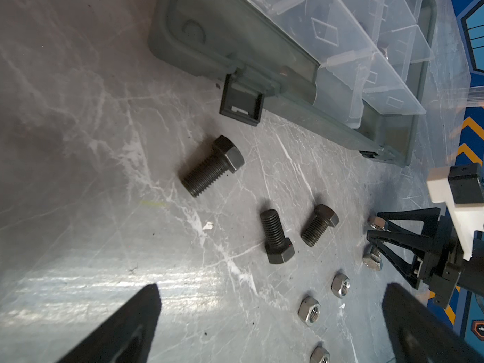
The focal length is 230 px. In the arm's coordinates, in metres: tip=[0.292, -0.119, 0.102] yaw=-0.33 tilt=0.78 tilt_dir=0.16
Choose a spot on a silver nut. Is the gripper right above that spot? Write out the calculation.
Silver nut: at (310, 306)
Spot straight below the gripper: (183, 230)
Error right in the picture ≈ 0.127 m
Error up in the picture ≈ -0.112 m
Picture right, in the arm's axes = (cos(yaw), sin(yaw)) = (cos(-0.33), sin(-0.33)) = (0.946, -0.324)
Picture up, in the arm's axes = (-sin(yaw), cos(yaw)) = (0.324, 0.946)
Move = error right × picture right + error up × picture up = 0.127 × (0.946, -0.324) + (-0.112) × (0.324, 0.946) = (0.084, -0.147) m
Goal = tip + move = (0.292, -0.119) + (0.084, -0.147) = (0.376, -0.266) m
Length of the move = √(0.084² + (-0.147)²) = 0.169 m
Lined up (within 0.02 m)? 0.169 ≥ 0.02, so no
